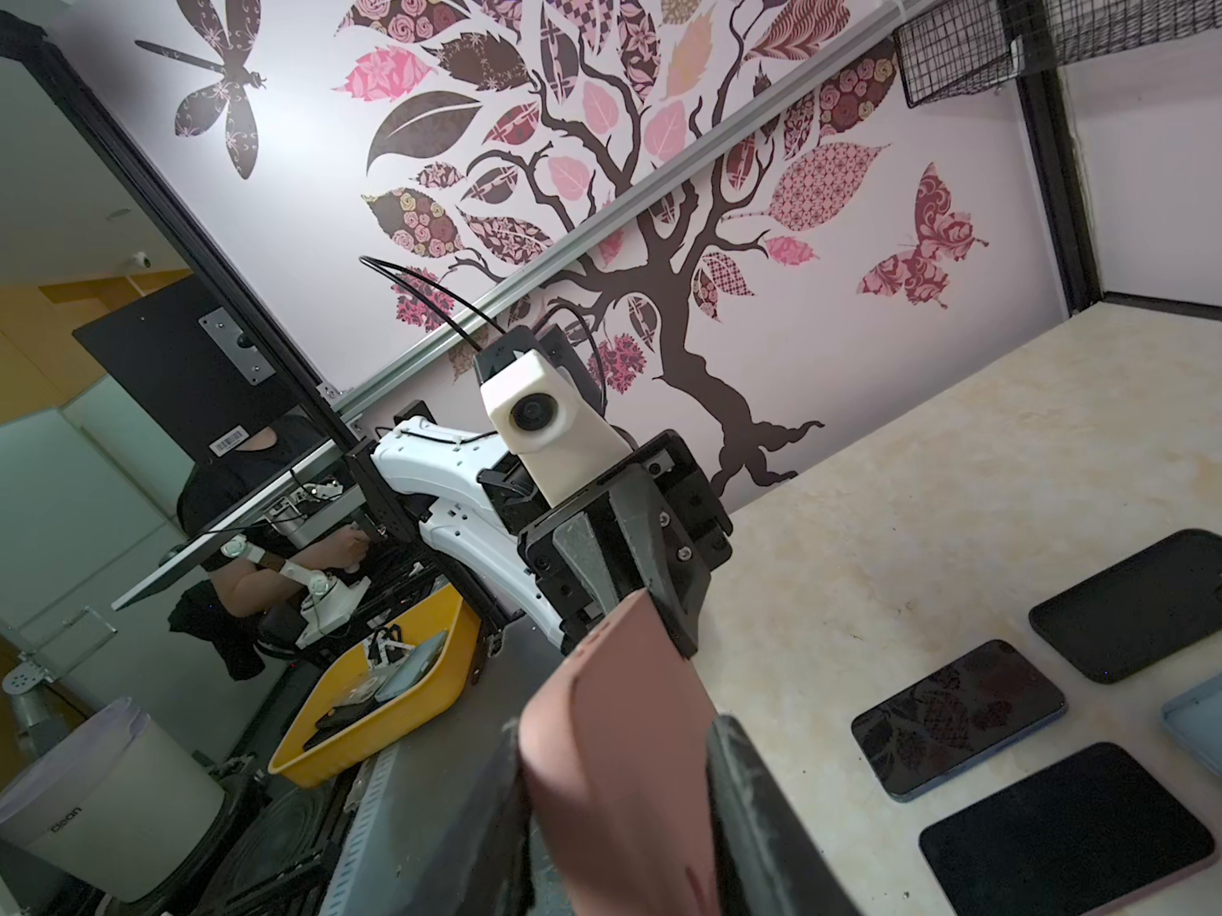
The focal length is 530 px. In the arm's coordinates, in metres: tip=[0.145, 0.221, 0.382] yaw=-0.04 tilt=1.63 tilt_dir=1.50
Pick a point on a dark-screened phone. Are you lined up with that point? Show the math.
Dark-screened phone: pixel (958, 716)
Going straight down, the gripper lands at: (612, 748)
Offset right in the image ≈ 0.117 m
Offset up in the image ≈ 0.236 m
Image right, in the arm's axes = (cos(yaw), sin(yaw)) = (cos(-0.04), sin(-0.04)) = (0.999, -0.040)
Image up, in the arm's axes = (-sin(yaw), cos(yaw)) = (0.040, 0.999)
Move = offset right × image right + offset up × image up = 0.117 × (0.999, -0.040) + 0.236 × (0.040, 0.999) = (0.126, 0.231) m
Goal = tip + move = (0.145, 0.221) + (0.126, 0.231) = (0.271, 0.452) m
Distance to move = √(0.126² + 0.231²) = 0.263 m
Lined up (within 0.02 m)? 0.263 ≥ 0.02, so no
